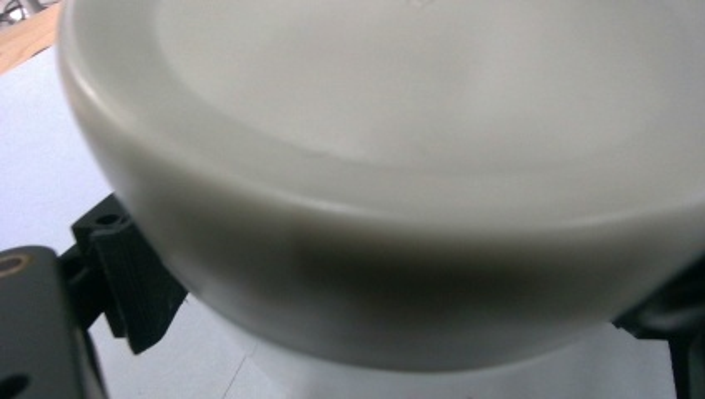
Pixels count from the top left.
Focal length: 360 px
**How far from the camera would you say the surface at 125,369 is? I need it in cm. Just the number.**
17.3

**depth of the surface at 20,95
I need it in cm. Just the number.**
27.9

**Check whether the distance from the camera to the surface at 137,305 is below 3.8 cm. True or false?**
false

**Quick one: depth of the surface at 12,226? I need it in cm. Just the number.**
21.2

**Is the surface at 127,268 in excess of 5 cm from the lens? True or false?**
true

